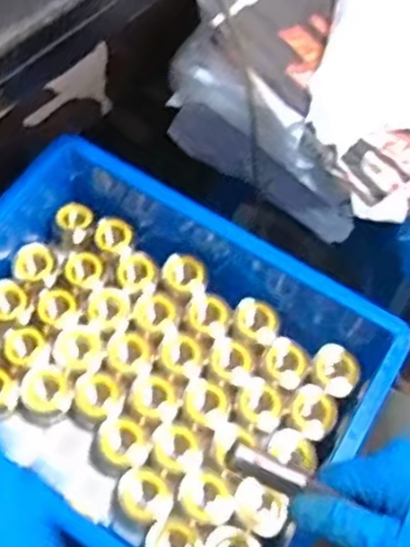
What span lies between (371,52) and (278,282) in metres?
0.249

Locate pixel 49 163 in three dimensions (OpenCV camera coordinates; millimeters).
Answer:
(-145, -102, 642)

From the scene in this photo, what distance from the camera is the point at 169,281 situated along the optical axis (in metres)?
0.618

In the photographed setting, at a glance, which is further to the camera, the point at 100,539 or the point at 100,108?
the point at 100,108

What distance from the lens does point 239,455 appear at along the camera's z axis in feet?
1.175

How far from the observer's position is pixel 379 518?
35.4 centimetres

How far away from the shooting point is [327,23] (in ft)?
2.110

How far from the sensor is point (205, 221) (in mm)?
574

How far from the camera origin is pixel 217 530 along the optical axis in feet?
1.742

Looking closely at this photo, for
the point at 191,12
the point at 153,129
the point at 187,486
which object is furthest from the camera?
the point at 153,129

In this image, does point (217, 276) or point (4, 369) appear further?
point (217, 276)

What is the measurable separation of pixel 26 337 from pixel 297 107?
11.69 inches

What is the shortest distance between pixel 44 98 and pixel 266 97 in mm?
196

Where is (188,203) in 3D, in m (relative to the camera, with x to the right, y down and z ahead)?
(-0.013, -0.059, 0.577)

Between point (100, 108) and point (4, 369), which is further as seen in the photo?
point (100, 108)

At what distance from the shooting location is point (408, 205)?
586 millimetres

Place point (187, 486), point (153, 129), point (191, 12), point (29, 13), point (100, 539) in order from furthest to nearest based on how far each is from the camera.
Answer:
point (153, 129)
point (191, 12)
point (187, 486)
point (100, 539)
point (29, 13)

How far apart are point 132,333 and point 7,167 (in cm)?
18.9

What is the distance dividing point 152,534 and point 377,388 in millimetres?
193

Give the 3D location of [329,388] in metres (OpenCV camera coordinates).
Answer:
(0.102, 0.094, 0.587)

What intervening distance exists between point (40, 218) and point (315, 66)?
287 mm

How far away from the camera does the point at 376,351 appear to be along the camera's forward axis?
0.575 metres

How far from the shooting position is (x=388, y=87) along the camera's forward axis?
0.654 m
